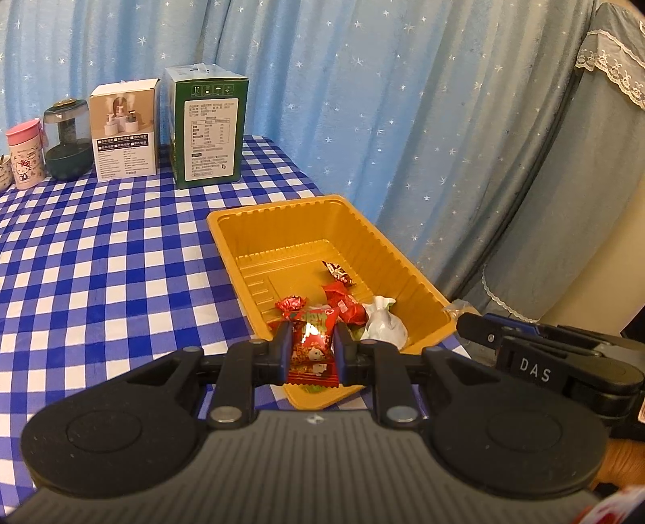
[request] Estimate how far from the lens the green box @ x=208, y=133 is. Give it in millimetres. Just the number.
[reply] 470
[request] Measure how far the tray @ x=407, y=278 and the white box @ x=123, y=129 are from each other. Give it in millimetres. Just the number.
[reply] 556
[request] Do you think the red candy @ x=313, y=347 or the tray @ x=407, y=278 is closer to the camera?
[reply] red candy
